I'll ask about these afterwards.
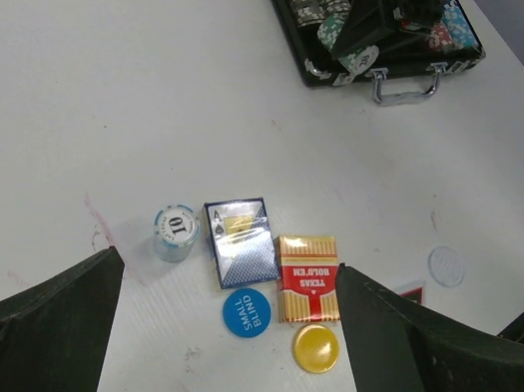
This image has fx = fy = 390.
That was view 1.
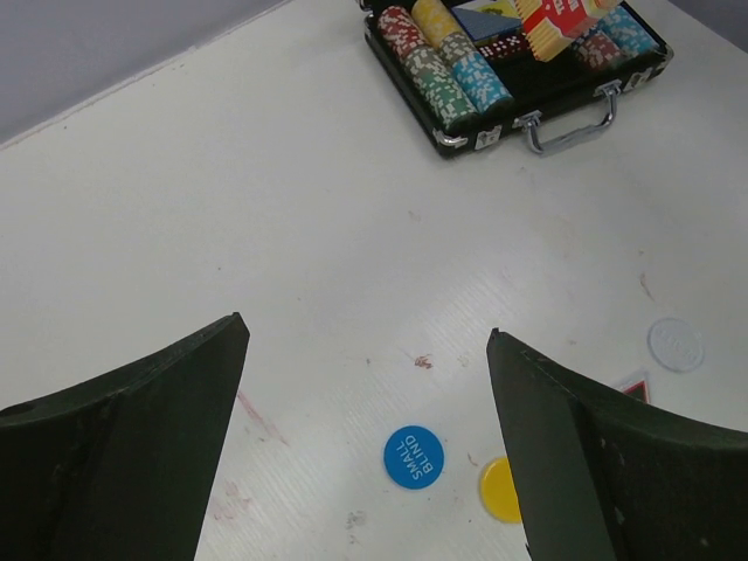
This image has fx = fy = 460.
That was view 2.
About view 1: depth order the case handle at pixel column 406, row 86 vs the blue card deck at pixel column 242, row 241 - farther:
The case handle
